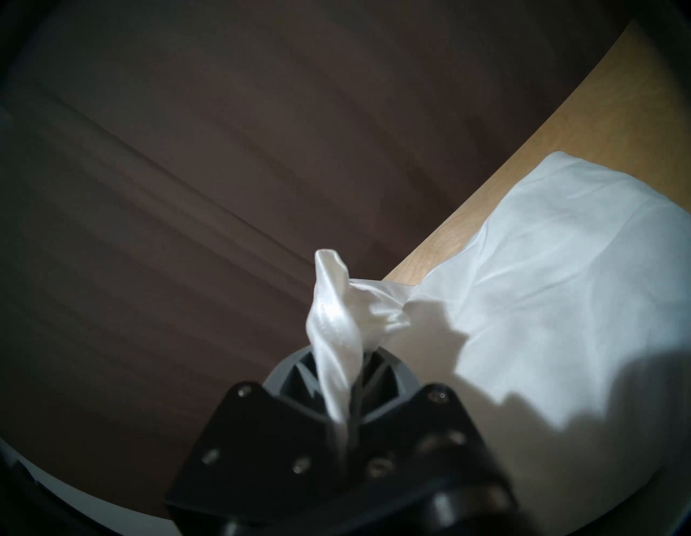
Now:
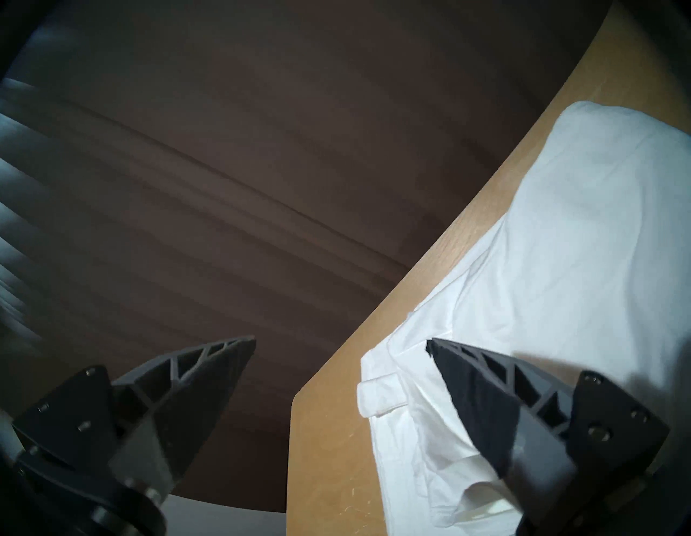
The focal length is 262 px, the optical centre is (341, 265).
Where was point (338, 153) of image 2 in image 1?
[295, 172]
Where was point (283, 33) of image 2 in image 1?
[255, 45]
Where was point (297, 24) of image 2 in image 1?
[270, 38]
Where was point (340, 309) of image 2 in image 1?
[281, 326]
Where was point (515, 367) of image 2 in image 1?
on the gripper
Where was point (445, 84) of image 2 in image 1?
[406, 122]
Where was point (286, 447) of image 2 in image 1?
hidden
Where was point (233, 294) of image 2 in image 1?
[169, 300]
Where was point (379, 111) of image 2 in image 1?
[340, 138]
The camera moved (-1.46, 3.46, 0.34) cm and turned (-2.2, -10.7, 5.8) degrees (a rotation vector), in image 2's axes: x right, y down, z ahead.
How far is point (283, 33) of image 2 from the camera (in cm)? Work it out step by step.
Same point in image 1: (255, 45)
Lens distortion: too large to triangulate
Depth ≈ 53.9 cm
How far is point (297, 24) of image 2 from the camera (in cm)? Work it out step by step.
Same point in image 1: (270, 38)
Lens distortion: too large to triangulate
Depth ≈ 52.7 cm
